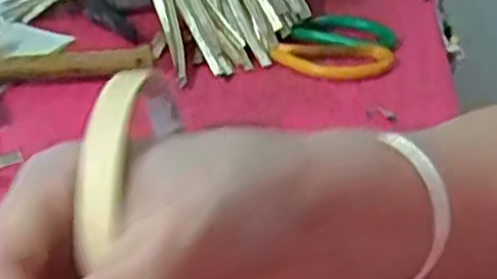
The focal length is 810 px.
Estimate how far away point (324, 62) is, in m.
0.635
